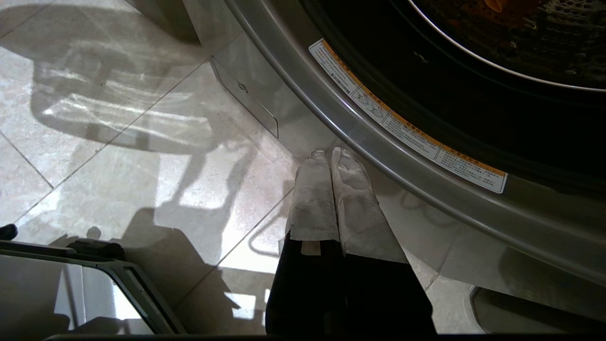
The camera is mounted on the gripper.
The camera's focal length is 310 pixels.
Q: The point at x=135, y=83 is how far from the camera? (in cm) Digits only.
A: 65.3
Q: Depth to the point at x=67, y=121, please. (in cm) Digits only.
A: 62.5
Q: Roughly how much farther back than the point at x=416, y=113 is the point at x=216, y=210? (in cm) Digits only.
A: 34.2
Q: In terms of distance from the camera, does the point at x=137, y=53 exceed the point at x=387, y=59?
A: yes
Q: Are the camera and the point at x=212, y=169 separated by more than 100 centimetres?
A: no
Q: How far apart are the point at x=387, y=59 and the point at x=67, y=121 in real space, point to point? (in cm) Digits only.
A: 66.7
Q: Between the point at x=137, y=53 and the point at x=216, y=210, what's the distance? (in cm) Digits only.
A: 39.1
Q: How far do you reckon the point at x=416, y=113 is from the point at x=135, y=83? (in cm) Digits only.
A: 61.7
